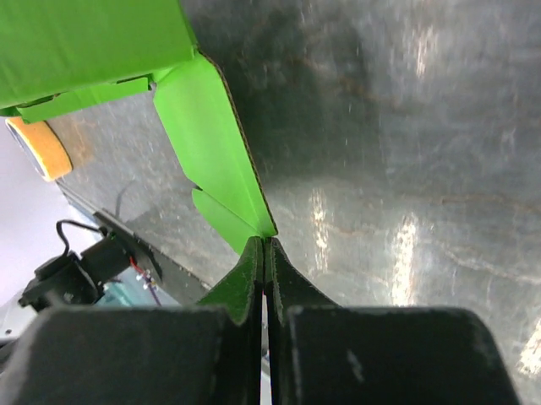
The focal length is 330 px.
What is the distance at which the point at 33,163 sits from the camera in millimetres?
537

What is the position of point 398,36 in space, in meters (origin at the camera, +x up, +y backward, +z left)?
(0.054, -0.107, -0.042)

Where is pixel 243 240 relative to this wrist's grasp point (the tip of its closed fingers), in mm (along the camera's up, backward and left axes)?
(-2, -26, 12)

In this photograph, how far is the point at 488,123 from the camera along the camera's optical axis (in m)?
0.10

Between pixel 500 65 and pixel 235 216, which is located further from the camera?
pixel 235 216

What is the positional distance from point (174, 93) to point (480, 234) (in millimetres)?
156

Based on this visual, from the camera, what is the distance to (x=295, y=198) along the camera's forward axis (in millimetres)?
188

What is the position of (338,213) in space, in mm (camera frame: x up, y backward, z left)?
(-5, -171, -36)

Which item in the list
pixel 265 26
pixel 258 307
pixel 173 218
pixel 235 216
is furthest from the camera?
pixel 173 218

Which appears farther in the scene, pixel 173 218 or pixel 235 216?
pixel 173 218

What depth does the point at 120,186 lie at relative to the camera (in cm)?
41.1

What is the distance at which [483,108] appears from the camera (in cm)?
10.1

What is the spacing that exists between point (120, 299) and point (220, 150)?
29.01 inches

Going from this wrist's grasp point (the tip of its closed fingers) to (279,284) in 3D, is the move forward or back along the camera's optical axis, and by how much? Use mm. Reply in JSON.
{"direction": "back", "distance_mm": 59}

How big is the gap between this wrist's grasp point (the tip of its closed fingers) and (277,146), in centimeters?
5.5

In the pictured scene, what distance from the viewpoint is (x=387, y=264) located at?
0.17 meters

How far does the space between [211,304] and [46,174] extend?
55.4 cm

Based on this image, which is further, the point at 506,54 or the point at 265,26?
the point at 265,26

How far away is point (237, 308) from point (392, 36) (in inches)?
3.86

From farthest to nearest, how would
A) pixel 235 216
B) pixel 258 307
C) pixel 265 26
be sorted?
pixel 235 216 > pixel 265 26 > pixel 258 307

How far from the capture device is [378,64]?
116 millimetres

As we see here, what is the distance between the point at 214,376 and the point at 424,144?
0.12 m

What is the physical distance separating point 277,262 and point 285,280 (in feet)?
0.05

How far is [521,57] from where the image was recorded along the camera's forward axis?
0.293 ft

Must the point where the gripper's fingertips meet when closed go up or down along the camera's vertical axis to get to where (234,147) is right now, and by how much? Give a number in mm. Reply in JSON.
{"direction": "up", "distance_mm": 40}

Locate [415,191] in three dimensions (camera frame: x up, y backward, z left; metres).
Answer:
(0.005, -0.133, -0.059)

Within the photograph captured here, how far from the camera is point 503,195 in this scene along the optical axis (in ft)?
0.36
